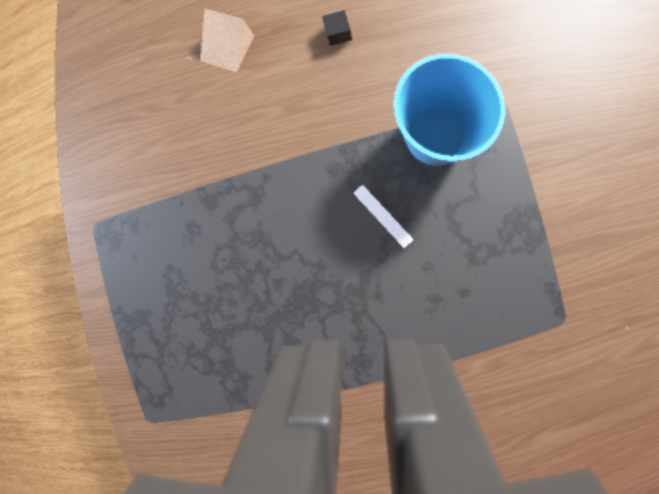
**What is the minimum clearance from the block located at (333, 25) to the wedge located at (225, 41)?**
7.2 cm.

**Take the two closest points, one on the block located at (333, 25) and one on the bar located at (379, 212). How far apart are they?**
14.1 cm.

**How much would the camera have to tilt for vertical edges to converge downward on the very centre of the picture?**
7°.

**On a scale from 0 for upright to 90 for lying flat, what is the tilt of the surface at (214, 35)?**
47°.

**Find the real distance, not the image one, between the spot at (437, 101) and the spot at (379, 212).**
11.1 cm.

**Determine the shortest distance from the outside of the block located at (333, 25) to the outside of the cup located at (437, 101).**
9.3 cm.

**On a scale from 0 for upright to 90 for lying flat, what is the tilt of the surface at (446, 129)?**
90°.

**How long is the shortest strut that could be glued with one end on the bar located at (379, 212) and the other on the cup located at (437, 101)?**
5.1 cm.

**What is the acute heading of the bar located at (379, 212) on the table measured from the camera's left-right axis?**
47°.

